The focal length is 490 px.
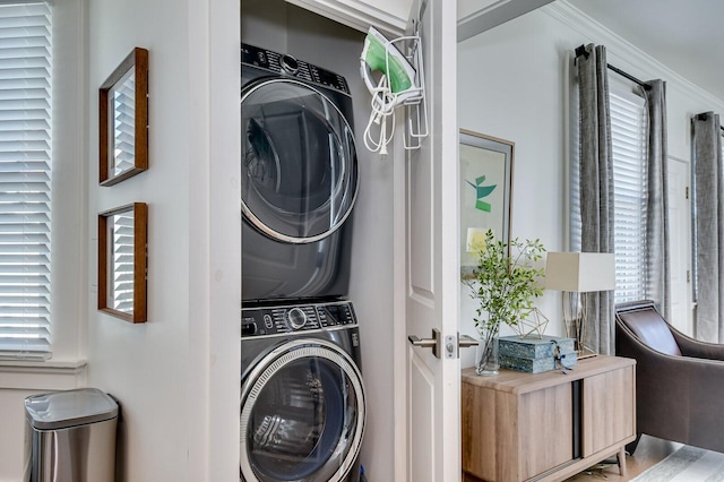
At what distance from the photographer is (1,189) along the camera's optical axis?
2.32 m

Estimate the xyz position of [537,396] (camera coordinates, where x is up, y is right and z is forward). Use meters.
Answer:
(-0.68, 0.77, 2.12)

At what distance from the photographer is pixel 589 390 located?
238cm

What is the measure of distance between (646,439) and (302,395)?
2.76 m

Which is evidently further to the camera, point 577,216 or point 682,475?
point 577,216

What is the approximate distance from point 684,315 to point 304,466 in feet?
14.2

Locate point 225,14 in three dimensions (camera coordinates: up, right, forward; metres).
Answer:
(0.64, -0.39, 1.38)

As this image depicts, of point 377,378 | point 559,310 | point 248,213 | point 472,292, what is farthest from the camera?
point 559,310

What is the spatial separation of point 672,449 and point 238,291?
312 cm

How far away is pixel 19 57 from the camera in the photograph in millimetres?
2320

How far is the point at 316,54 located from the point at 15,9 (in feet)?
4.87

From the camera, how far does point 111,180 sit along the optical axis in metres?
1.93

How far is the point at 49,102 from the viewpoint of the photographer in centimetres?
233

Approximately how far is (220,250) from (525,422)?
1.48 metres

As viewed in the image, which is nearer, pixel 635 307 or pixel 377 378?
pixel 377 378

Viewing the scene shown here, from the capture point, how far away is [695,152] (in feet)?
15.5

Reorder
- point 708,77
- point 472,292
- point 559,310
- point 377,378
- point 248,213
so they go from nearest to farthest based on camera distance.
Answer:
point 248,213 < point 377,378 < point 472,292 < point 559,310 < point 708,77

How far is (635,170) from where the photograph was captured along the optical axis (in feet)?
12.7

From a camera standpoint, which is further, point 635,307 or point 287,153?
point 635,307

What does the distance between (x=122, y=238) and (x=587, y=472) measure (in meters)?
2.64

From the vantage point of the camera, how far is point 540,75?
3025mm

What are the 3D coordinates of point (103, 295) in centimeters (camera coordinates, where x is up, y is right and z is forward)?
(-23, -109, 206)

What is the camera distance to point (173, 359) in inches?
56.3
